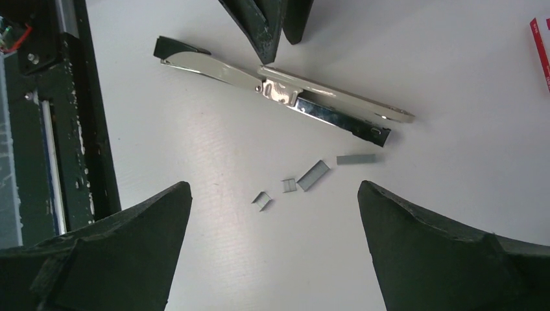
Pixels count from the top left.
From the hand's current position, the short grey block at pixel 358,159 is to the right.
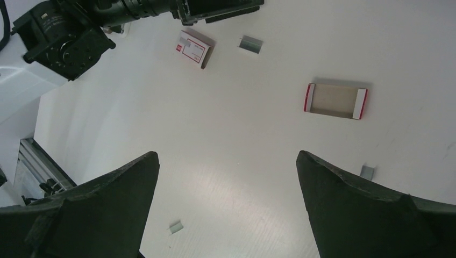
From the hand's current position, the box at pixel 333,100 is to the right.
